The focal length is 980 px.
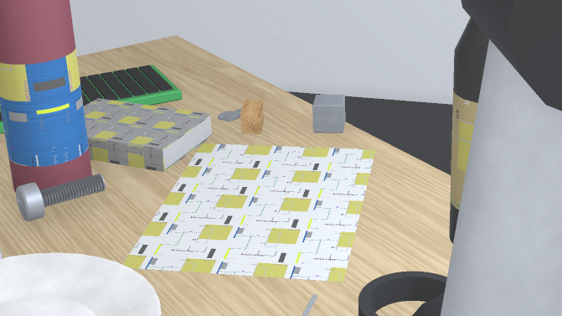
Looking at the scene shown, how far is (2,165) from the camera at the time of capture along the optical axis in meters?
1.147

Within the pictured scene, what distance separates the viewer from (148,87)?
132.9 cm

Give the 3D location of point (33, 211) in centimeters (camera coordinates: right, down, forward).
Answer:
(-25.4, 5.5, 99.4)

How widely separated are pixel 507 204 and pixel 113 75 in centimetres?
97.5

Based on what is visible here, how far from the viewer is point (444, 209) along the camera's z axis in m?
0.997

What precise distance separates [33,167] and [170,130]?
0.179m

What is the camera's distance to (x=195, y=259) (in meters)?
0.924

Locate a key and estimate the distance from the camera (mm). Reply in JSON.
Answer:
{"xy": [229, 115], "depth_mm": 1256}

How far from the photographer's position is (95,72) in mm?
1449

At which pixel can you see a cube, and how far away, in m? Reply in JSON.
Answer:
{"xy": [328, 113], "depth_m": 1.184}

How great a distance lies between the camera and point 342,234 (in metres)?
0.958

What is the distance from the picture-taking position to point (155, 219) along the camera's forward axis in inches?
39.51

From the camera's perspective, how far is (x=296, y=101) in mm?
1302

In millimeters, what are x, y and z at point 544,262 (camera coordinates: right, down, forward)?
(130, 52, 487)
